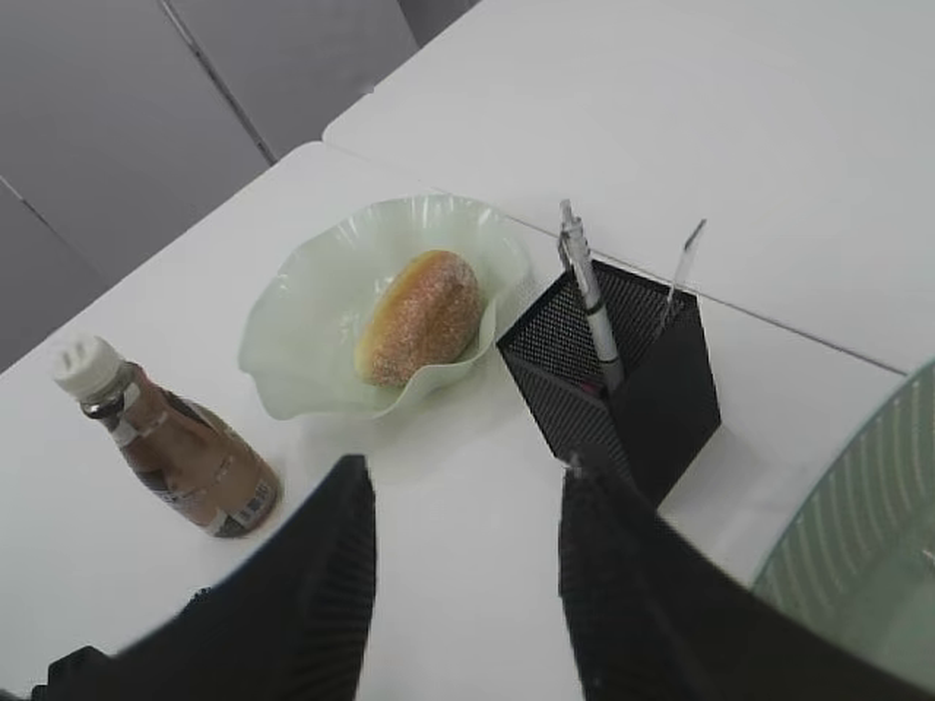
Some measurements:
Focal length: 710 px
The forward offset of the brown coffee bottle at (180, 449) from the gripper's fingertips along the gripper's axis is 10.1in.
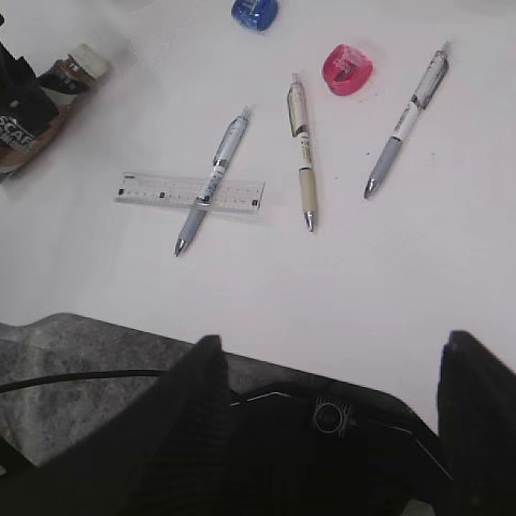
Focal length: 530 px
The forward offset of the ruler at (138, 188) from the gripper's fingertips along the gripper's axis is 15.0in.
